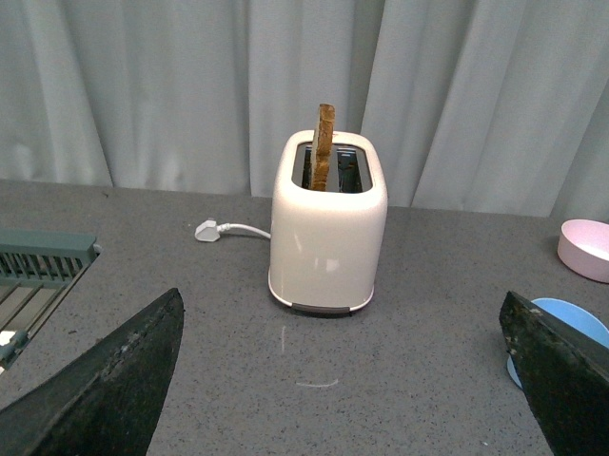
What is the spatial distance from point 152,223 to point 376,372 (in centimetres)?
43.3

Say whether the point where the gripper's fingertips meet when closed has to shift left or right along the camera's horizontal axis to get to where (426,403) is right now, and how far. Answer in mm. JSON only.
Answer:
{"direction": "right", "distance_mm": 115}

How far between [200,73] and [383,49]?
11.46 inches

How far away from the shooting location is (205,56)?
1.965ft

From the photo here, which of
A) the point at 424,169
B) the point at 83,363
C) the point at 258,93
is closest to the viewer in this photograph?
the point at 83,363

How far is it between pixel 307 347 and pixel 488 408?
0.197m

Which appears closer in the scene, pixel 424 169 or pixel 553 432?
pixel 553 432

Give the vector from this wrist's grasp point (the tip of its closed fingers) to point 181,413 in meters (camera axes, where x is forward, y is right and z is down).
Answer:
(0.261, -0.128, 0.155)

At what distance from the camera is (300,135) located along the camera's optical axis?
20.79 inches

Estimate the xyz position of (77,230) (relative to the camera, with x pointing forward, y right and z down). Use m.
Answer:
(0.611, -0.367, -0.005)

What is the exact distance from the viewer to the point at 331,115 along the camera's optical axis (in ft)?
1.312

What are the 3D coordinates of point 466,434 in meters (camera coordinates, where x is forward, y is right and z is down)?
(0.361, 0.156, 0.193)

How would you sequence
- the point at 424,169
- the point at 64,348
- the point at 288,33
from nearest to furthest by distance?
the point at 64,348 < the point at 288,33 < the point at 424,169

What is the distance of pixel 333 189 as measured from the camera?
0.416m

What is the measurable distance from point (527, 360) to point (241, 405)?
0.337 metres

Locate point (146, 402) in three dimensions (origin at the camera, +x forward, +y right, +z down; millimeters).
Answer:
(81, -34, 36)

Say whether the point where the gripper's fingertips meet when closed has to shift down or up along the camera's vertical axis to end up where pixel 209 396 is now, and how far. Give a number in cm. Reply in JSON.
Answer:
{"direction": "down", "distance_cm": 14.5}

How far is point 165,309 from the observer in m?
0.088

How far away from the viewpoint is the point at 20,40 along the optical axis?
1.980 ft

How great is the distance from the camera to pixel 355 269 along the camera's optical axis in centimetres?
43.2

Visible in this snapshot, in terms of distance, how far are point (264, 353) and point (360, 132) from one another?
0.393m

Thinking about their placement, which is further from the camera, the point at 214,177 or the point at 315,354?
the point at 214,177

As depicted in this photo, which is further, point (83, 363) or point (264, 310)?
point (264, 310)

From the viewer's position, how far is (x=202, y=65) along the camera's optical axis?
0.607 meters

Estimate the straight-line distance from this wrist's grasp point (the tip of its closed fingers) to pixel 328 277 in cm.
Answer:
33.5

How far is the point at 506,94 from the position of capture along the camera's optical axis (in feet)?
1.995

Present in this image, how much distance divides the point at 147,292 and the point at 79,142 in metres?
0.366
